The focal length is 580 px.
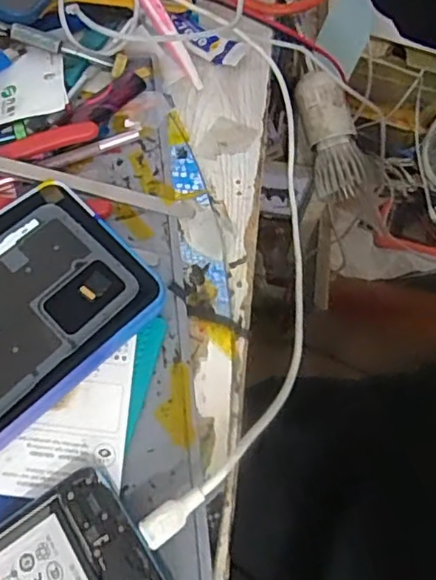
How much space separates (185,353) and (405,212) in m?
0.69

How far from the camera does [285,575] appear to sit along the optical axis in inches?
19.17

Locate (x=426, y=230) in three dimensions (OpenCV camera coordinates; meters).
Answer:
(0.302, -0.096, 0.901)

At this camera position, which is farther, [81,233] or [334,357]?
[334,357]

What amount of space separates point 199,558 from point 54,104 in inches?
9.98

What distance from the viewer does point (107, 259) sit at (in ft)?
1.00

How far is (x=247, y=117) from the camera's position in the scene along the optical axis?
15.45 inches

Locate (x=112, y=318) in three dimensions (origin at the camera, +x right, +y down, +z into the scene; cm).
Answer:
(-5.3, 1.3, 29.0)

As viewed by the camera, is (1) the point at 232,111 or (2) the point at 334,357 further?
(2) the point at 334,357

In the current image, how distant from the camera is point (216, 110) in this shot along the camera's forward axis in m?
0.39

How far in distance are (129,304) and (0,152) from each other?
127 millimetres

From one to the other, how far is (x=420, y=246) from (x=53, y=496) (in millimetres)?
741

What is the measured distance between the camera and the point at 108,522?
25.4cm

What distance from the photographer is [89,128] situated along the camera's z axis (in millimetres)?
340

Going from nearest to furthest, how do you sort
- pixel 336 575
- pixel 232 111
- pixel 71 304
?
pixel 71 304 → pixel 232 111 → pixel 336 575

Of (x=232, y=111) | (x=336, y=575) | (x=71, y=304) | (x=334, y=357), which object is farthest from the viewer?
(x=334, y=357)

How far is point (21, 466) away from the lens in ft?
0.87

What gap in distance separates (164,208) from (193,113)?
0.304 feet

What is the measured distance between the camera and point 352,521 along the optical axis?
1.432ft

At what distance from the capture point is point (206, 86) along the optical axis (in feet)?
1.32

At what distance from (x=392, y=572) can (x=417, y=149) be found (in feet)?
2.44

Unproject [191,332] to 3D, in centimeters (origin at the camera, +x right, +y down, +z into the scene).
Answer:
(-1.5, 2.0, 31.3)

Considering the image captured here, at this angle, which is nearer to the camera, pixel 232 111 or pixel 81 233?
pixel 81 233
